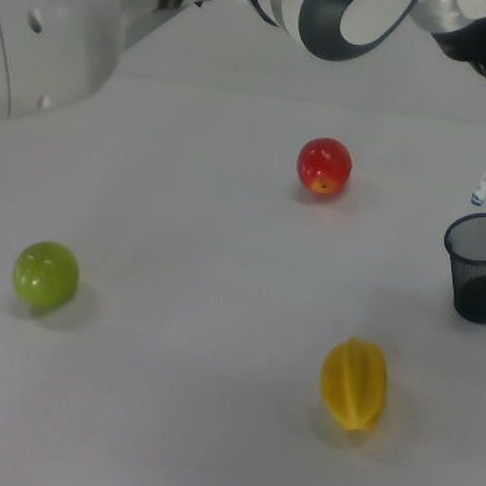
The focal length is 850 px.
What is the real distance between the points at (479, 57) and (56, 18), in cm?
39.1
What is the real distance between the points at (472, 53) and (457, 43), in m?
0.019
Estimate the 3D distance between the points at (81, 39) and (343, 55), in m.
0.211
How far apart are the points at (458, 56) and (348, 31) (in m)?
0.166
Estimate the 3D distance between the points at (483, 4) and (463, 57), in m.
0.077
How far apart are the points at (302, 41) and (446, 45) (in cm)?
17.0
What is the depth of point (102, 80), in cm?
56.0
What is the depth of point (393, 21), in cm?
65.9
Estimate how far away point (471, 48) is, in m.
0.762
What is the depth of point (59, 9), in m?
0.518
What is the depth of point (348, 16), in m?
0.635
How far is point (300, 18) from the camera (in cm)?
63.8
